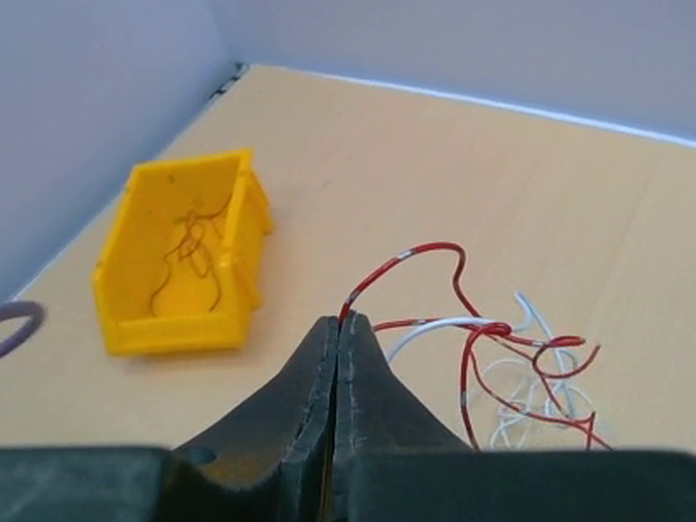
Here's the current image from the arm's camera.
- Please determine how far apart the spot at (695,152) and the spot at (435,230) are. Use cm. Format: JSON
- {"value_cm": 24.4}
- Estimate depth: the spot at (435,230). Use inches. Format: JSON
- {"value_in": 23.5}
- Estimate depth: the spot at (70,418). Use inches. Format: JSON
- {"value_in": 21.7}
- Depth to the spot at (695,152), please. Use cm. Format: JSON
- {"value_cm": 58.6}
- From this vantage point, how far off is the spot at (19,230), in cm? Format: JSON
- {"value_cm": 70.3}
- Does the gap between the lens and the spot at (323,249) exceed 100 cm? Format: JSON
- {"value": false}
